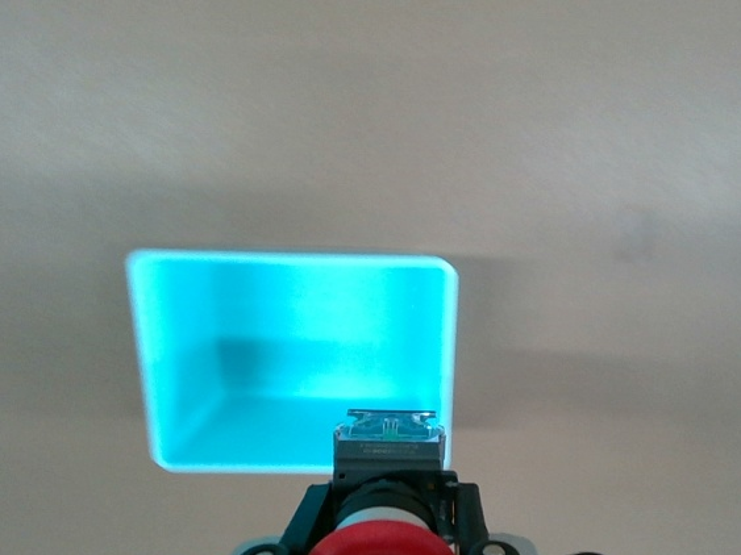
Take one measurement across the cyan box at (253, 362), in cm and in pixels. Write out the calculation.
Real span ≈ 15.6 cm
Edge pixels: (138, 360), (454, 366)
Span in the image = √((454 − 138)² + (366 − 360)²) = 316 px
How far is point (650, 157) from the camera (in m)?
0.289
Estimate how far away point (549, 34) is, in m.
0.269
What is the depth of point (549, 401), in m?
0.330
